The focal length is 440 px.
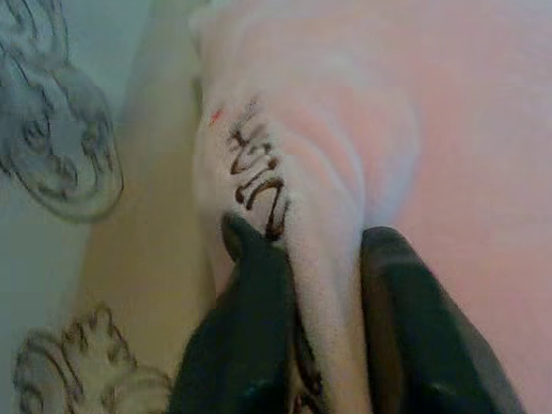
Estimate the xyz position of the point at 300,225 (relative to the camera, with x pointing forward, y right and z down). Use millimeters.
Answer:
(82, 5, 3)

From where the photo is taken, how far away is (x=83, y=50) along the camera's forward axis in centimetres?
22.4

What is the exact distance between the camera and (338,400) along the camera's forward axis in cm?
7.0

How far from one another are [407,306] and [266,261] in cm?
2.5

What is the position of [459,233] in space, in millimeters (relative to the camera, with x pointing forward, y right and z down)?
(109, 47, 7)

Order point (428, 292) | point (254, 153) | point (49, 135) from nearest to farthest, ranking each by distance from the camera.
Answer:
point (428, 292) → point (254, 153) → point (49, 135)

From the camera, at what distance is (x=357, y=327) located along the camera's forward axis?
76 mm

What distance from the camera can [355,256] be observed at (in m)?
0.085

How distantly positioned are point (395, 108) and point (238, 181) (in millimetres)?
52

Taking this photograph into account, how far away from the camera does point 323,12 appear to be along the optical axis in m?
0.167

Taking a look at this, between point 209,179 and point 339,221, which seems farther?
point 209,179

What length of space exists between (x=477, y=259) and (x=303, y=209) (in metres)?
0.050

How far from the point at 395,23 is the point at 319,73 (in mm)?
50

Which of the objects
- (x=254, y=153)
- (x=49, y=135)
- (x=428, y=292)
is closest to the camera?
(x=428, y=292)

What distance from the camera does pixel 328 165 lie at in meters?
0.103

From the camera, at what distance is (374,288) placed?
0.074m

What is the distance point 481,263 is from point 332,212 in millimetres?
43

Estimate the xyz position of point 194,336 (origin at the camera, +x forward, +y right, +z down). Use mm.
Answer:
(67, -12, 20)

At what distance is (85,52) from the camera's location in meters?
0.225

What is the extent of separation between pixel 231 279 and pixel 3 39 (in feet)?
0.485

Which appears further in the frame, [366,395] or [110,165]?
[110,165]

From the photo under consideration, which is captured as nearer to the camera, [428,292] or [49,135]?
[428,292]

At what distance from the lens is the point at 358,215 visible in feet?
0.320
